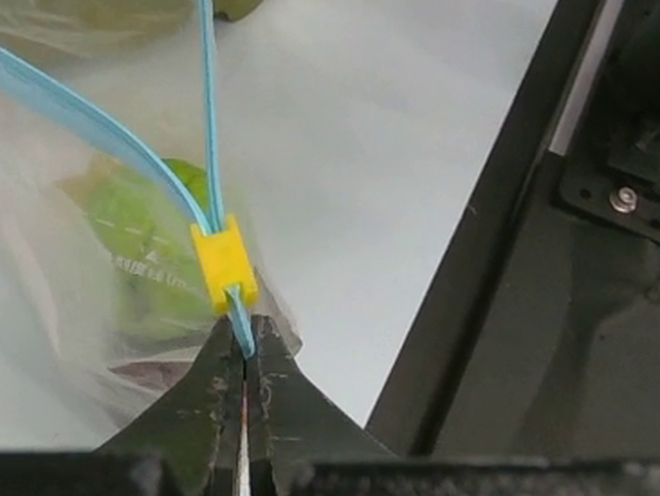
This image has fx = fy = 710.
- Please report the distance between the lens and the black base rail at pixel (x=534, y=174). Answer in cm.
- 41.8 cm.
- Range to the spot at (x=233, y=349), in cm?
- 12.5 cm.
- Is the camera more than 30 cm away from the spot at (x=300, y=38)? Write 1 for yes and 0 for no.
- 1
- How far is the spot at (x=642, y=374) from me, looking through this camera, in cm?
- 37.1 cm.
